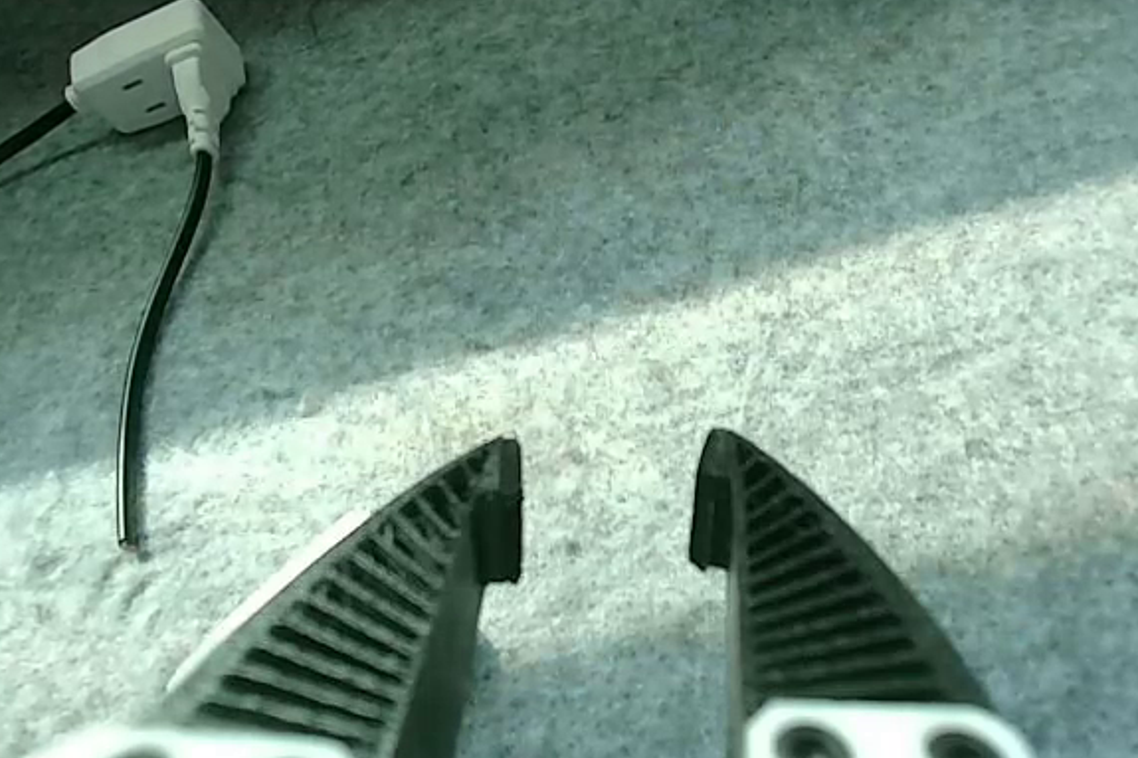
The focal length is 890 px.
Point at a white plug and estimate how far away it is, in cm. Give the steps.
Position in the image: (169, 62)
Endpoints: (87, 45), (240, 86)
Size in the image = √((240 − 87)² + (86 − 45)²) = 158 px
Physical size ≈ 5.2 cm
Distance = focal length × physical size / size in the image = 890 × 5.2 / 158 = 29.3 cm
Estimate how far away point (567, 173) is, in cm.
23.8
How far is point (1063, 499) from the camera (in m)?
0.163
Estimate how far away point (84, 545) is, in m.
0.204
